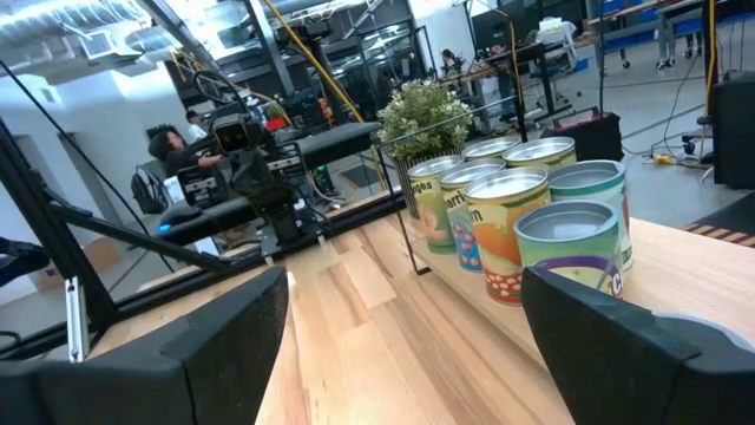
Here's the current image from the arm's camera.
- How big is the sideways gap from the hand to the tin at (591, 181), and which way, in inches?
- It comes to 6.7 in right.
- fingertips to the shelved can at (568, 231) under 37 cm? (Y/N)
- Y.
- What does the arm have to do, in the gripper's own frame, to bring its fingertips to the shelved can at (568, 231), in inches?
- It's 4.7 in right, 1.8 in down and 5.5 in forward in the gripper's frame.
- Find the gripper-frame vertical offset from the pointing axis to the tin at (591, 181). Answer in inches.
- The TCP, moving up or down in the gripper frame to center on the tin at (591, 181), needs to go 1.2 in down.
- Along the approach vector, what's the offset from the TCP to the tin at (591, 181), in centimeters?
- The tin at (591, 181): 21.1 cm.
